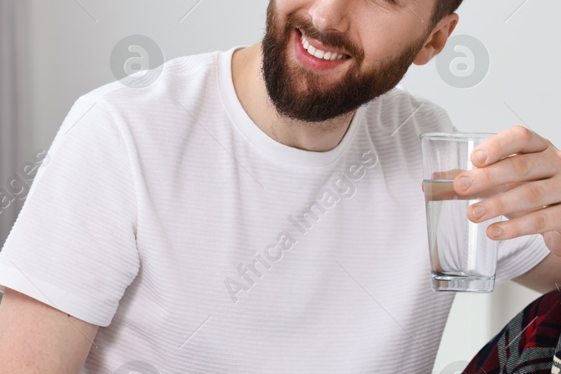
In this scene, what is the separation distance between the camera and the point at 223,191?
1.19 metres

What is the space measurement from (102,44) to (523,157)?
1.90m

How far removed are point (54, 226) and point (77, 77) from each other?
5.73ft

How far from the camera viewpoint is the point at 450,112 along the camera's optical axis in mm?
2501

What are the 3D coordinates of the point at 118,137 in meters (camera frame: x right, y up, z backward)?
(-0.17, 0.05, -1.14)

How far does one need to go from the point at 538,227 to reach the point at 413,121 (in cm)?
39

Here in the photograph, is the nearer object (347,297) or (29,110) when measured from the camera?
(347,297)

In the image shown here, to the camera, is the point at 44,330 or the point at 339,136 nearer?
the point at 44,330

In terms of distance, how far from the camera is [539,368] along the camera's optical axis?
1057mm

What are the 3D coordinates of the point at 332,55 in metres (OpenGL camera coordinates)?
(0.06, 0.14, -1.21)

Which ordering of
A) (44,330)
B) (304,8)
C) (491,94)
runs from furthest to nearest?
(491,94)
(304,8)
(44,330)

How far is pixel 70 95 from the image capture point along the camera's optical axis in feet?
9.04

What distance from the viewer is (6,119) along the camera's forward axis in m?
2.62

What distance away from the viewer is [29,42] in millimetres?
2774

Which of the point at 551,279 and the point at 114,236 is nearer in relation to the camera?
the point at 114,236

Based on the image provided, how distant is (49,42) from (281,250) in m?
1.73

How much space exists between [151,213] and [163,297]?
88 mm

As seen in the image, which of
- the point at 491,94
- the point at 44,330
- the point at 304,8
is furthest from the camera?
the point at 491,94

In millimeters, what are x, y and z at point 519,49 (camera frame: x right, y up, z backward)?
(535, 307, -2466)

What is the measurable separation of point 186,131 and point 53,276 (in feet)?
0.79

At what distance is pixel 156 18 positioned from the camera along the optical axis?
2696 millimetres

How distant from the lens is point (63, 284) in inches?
40.9

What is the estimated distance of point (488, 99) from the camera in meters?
2.47
